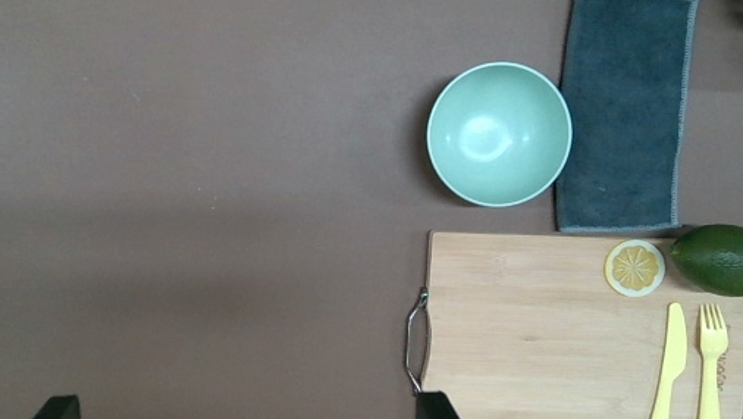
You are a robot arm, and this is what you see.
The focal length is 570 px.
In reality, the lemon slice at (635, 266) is 58mm wide.
